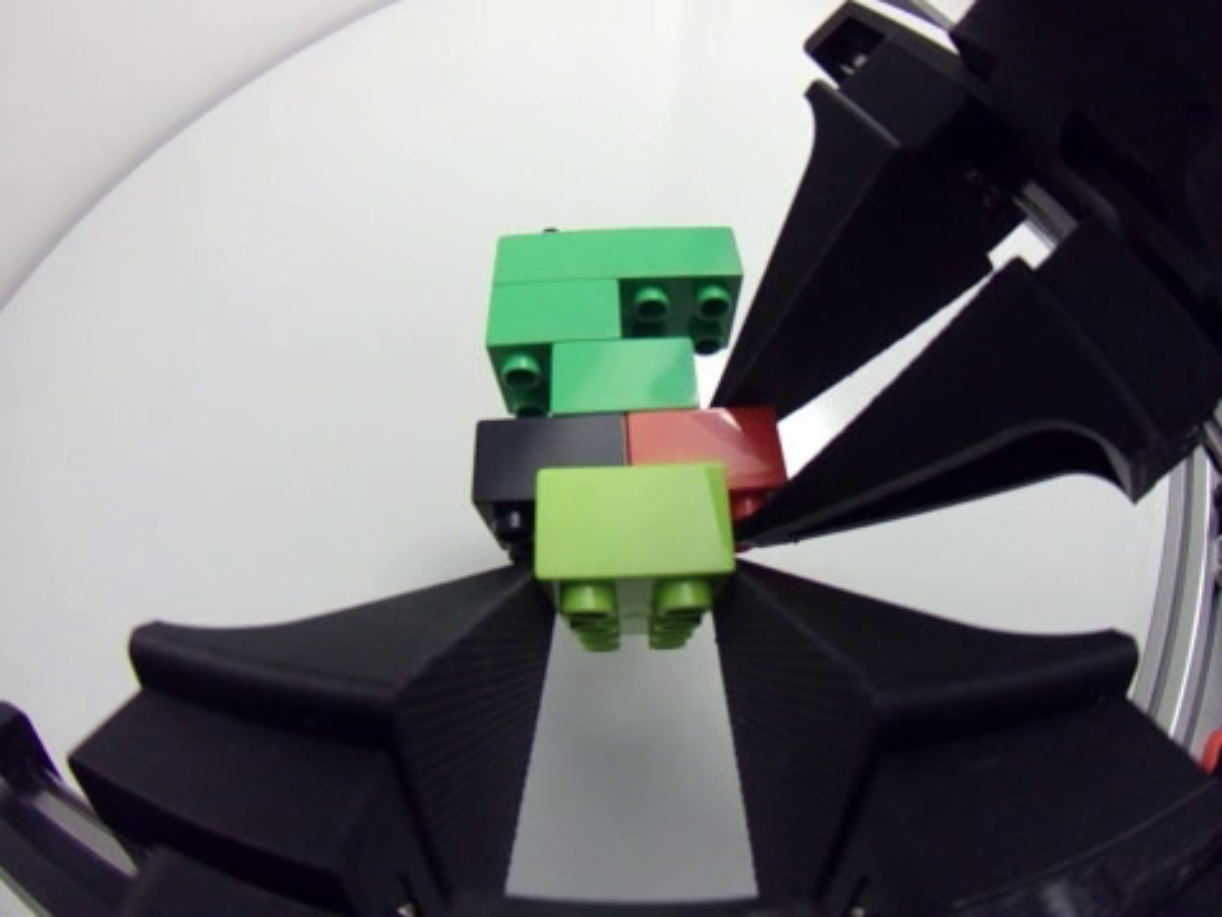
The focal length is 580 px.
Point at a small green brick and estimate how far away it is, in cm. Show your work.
Location: (619, 378)
Edges: (552, 379), (694, 372)
Span in the image = √((694 - 552)² + (379 - 372)²) = 142 px
Real span ≈ 3.1 cm
Depth = focal length · real span / span in the image = 580 · 3.1 / 142 = 12.7 cm
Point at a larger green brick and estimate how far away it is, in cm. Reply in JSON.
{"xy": [670, 266], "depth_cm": 14.1}
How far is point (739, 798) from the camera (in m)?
0.184
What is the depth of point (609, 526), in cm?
9.1
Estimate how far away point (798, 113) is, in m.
0.400
